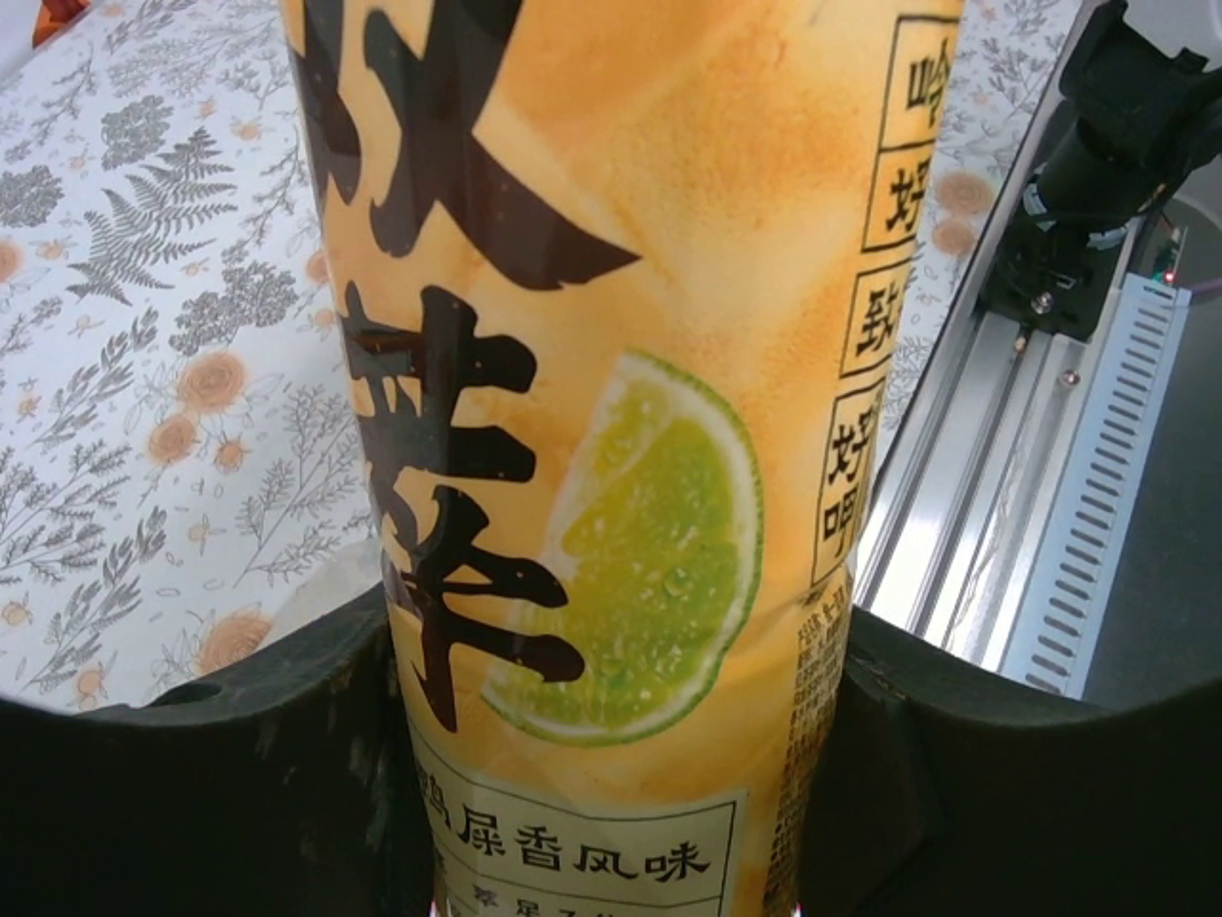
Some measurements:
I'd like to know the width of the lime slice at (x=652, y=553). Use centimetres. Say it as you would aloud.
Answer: Two centimetres.
